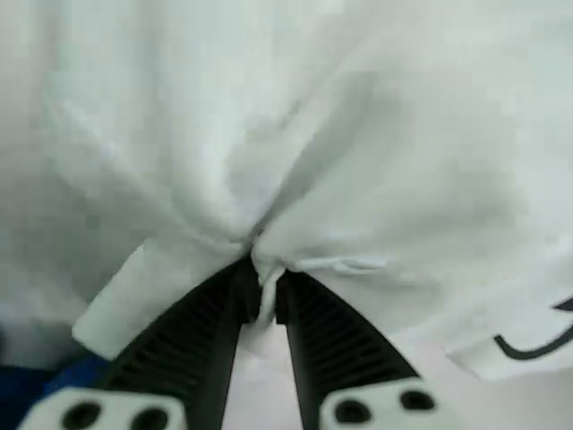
Q1. Distance of the surface at 125,153 relative to the surface at 308,369? A rough figure will do.
A1. The distance from the surface at 308,369 to the surface at 125,153 is 4 in.

Q2. Distance of the surface at 138,389 relative to the surface at 488,15? A rough figure will do.
A2. The distance from the surface at 488,15 to the surface at 138,389 is 6 in.

Q3. Distance of the surface at 122,233 relative to the surface at 116,388? A rough figure will do.
A3. The distance from the surface at 116,388 to the surface at 122,233 is 2 in.

Q4. Estimate the camera's range to the surface at 116,388. A rough figure will do.
A4. The depth at the surface at 116,388 is 4 in.

Q5. Next: the surface at 488,15 or the surface at 139,233, which is closer to the camera?
A5. In the comparison between the surface at 488,15 and the surface at 139,233, the closer to the camera is the surface at 488,15.

Q6. Can you tell if the surface at 125,153 is closer to the camera than the surface at 138,389? (Y/N)
A6. N

Q7. How far does the surface at 308,369 lie from the point of view of this shot? A rough figure will do.
A7. Looking through the camera, the surface at 308,369 is about 4 in away.

Q8. What depth would a depth sensor at the camera report for the surface at 122,233? A rough figure will do.
A8. The distance from the camera to the surface at 122,233 is 6 in.

